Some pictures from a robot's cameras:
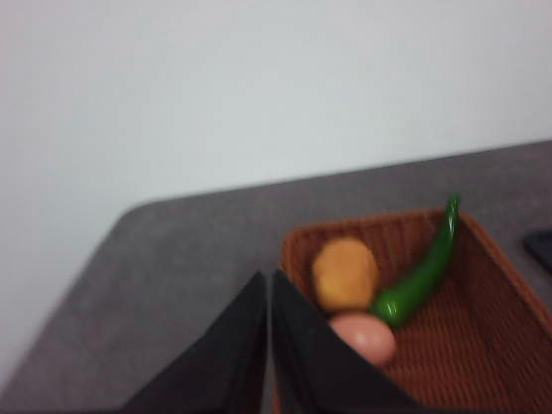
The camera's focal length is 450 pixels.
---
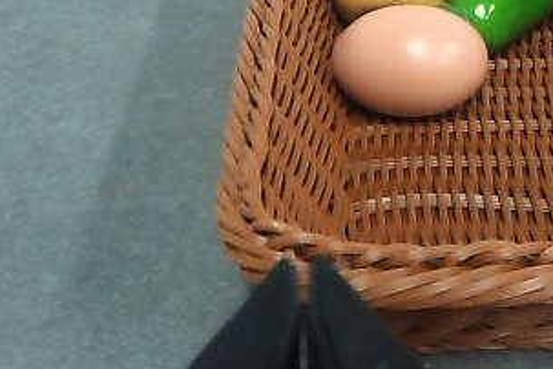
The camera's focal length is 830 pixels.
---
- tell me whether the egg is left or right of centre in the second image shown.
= right
